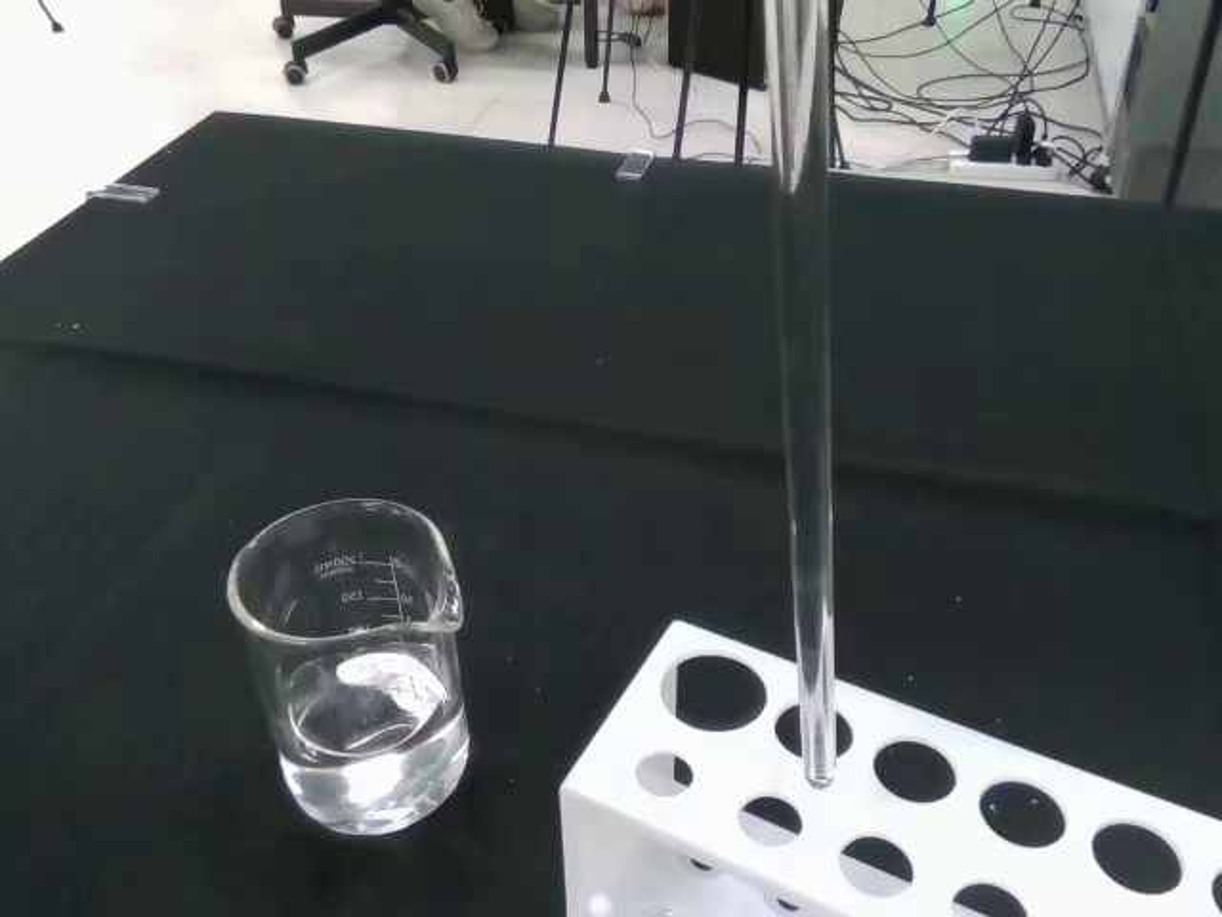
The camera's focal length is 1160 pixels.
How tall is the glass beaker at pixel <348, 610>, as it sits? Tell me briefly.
It stands 10.0 cm high.

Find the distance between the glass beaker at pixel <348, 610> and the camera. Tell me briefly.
It's roughly 42.0 cm from the lens.

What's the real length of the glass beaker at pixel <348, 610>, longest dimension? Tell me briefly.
close to 11.4 cm

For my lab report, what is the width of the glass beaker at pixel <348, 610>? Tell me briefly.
Close to 6.5 cm.

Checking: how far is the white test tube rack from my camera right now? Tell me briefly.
30.5 cm from the camera.

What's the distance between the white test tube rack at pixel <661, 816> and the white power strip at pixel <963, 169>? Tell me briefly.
Somewhere around 251.0 cm.

